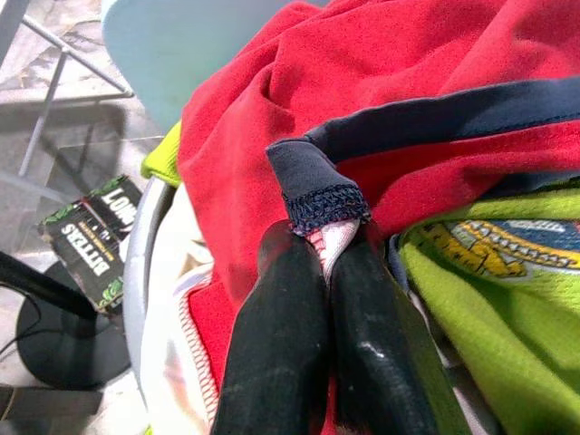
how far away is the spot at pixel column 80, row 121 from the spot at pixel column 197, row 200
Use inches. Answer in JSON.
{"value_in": 38.4}
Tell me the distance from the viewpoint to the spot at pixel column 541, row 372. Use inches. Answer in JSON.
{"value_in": 3.7}
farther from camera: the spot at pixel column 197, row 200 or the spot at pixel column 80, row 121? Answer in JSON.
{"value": "spot at pixel column 80, row 121"}
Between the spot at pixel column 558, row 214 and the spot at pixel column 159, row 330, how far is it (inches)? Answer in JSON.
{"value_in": 5.6}
